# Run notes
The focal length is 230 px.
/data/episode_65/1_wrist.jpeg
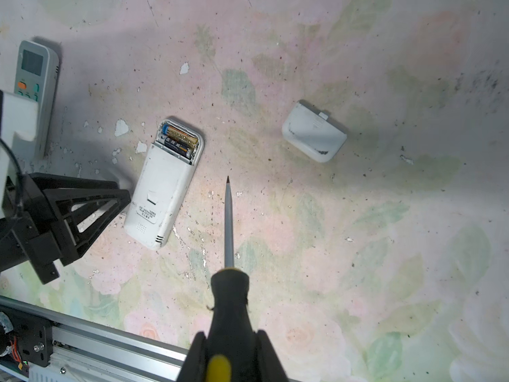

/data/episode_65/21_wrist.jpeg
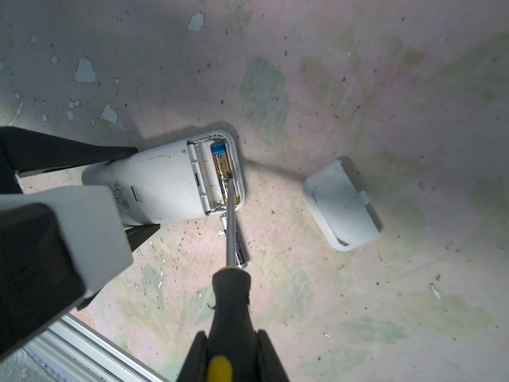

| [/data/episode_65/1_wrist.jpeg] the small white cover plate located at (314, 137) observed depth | 21 centimetres |
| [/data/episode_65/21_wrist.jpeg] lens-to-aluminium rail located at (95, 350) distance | 28 centimetres |
